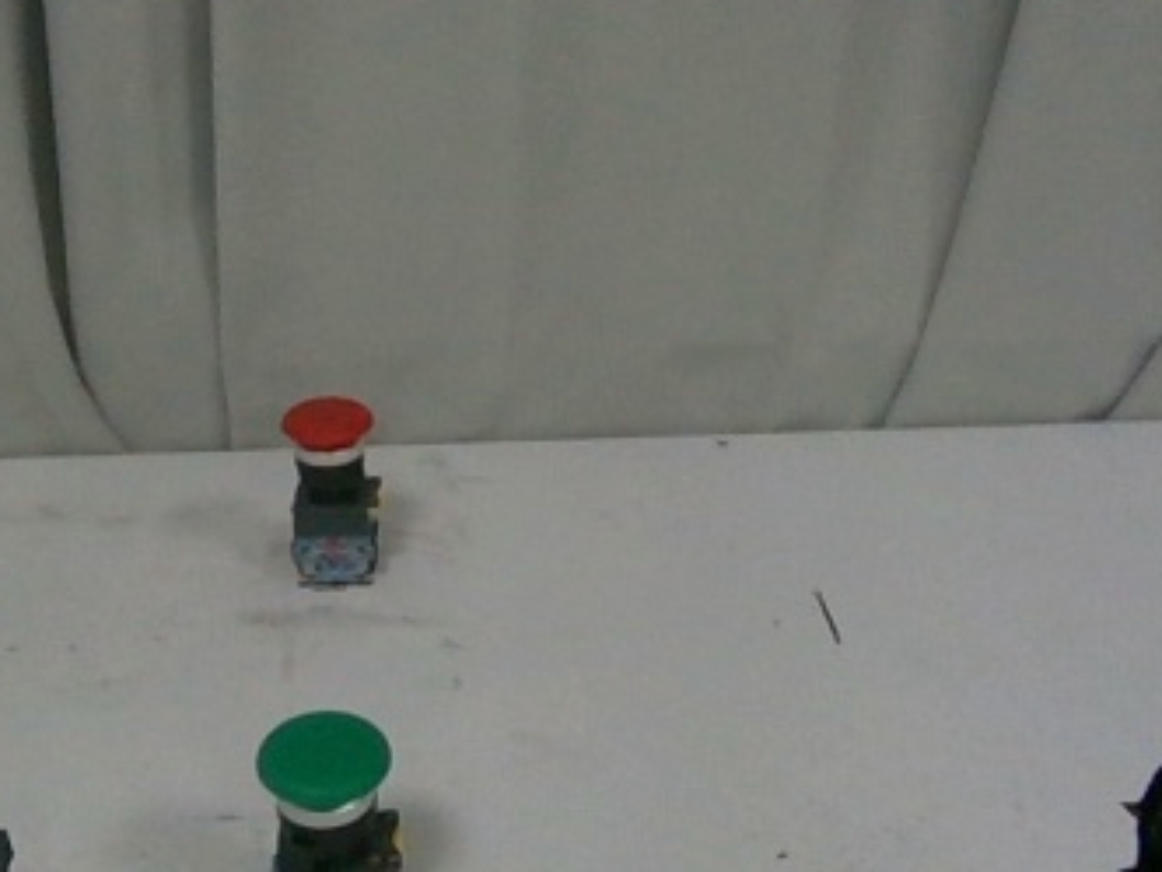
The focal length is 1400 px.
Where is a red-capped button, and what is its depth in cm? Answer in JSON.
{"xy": [327, 421], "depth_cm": 57.8}
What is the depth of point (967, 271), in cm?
64.6
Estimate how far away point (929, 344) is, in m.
0.677
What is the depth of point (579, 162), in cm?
61.7
